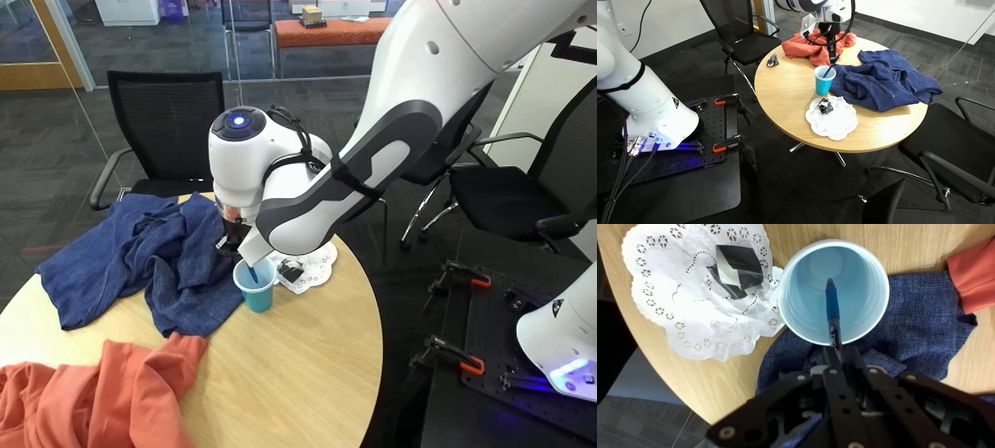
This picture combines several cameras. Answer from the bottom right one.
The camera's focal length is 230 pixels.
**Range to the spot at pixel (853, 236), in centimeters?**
It's 28.6 cm away.

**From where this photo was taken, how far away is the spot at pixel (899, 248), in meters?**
0.295 m, roughly.

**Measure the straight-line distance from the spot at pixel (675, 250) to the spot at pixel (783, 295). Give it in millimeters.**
My estimate is 182 mm.

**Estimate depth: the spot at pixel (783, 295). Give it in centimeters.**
Roughly 19.4 cm from the viewpoint.

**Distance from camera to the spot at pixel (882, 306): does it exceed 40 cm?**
no

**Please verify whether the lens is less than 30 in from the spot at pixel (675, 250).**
yes

